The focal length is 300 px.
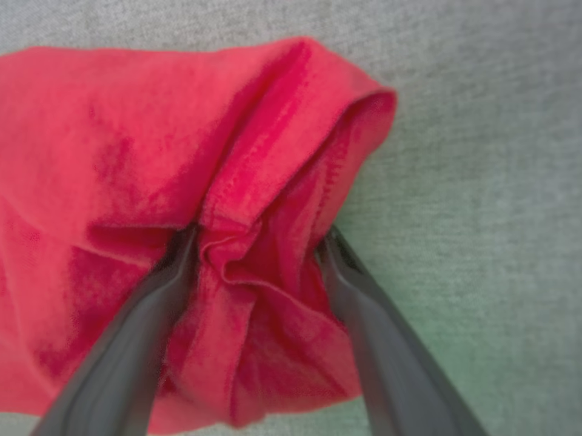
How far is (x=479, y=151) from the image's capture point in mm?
85

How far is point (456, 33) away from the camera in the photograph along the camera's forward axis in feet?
0.26

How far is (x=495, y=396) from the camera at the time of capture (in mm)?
100

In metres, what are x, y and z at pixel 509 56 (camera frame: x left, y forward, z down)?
(-0.055, 0.080, -0.041)

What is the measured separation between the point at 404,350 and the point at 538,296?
0.173 ft

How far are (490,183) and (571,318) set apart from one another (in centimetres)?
4.7

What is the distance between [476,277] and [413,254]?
0.02 metres

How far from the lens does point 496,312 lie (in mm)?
94

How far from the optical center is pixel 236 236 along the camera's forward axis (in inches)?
3.55

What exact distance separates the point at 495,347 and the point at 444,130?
0.220 ft

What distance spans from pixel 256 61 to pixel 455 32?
5.2 centimetres

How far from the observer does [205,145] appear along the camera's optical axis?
0.08 m

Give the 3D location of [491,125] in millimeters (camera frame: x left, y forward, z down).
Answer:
(-52, 83, -24)

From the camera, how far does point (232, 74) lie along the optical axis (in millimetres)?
79

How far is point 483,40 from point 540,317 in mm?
78

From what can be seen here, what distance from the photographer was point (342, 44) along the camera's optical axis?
83 mm

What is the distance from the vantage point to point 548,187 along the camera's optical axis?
0.279 feet

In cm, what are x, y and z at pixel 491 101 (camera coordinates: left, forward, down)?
(-5.1, 8.2, -3.0)
